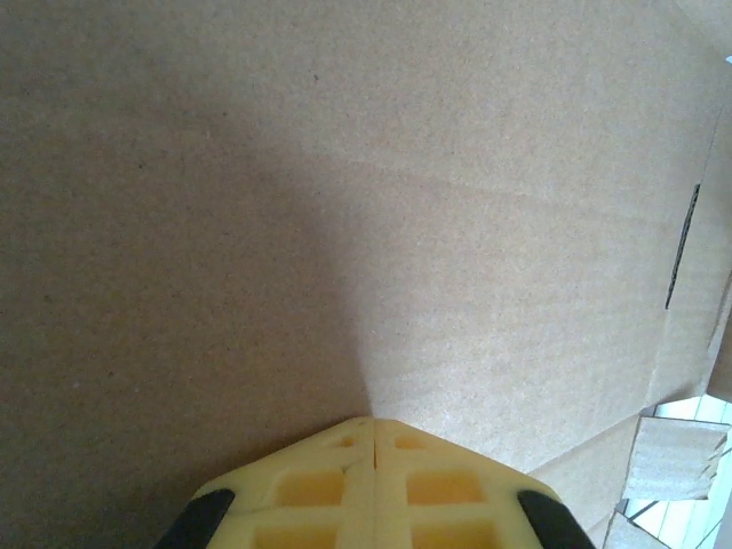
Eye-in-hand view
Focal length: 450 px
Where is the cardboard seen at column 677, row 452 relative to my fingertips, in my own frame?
17.6 centimeters right, 13.0 centimeters down and 11.6 centimeters forward to reach the cardboard seen at column 677, row 452.
